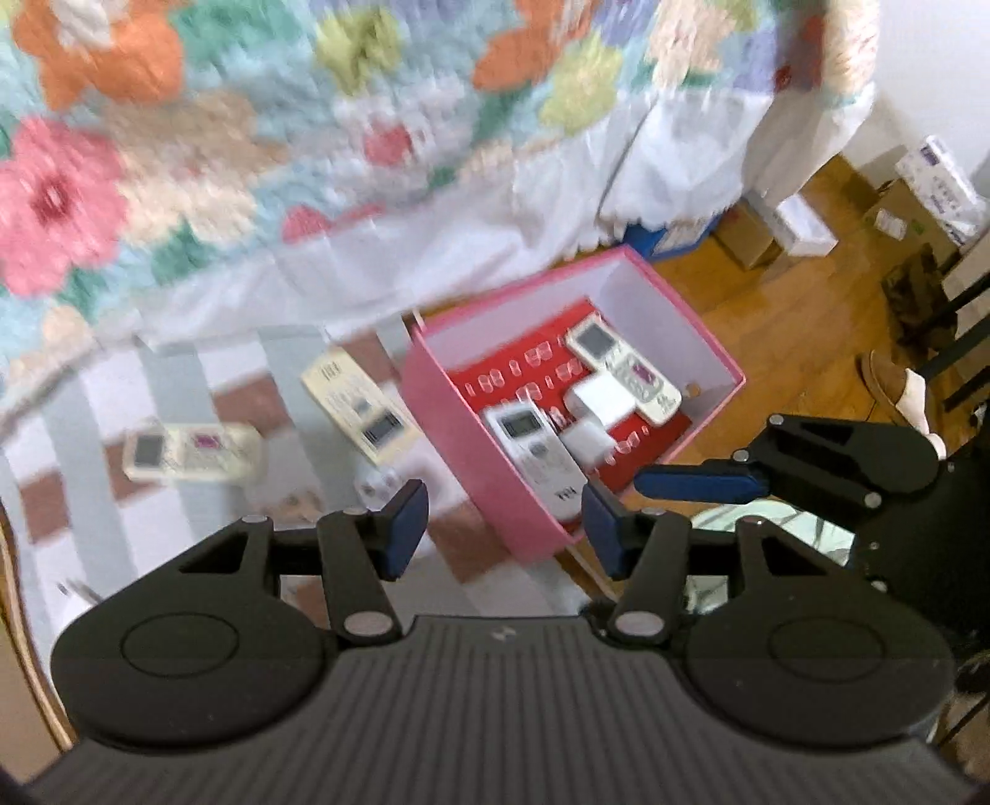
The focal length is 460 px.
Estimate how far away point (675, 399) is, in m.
0.48
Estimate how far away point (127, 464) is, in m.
0.32
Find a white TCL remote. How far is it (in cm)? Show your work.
Position in the image: (599, 347)
Edges: (576, 325), (672, 415)
Size in the image = sqrt((672 - 576)^2 + (415 - 325)^2) = 132 px
Physical size: about 14.7 cm
Distance = focal length * physical size / size in the image = 460 * 14.7 / 132 = 51.2 cm
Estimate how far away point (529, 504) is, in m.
0.32
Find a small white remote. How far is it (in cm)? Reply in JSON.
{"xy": [524, 431], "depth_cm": 42.1}
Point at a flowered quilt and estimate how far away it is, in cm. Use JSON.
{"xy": [173, 140], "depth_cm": 24.4}
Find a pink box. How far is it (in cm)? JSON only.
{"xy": [620, 283], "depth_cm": 53.0}
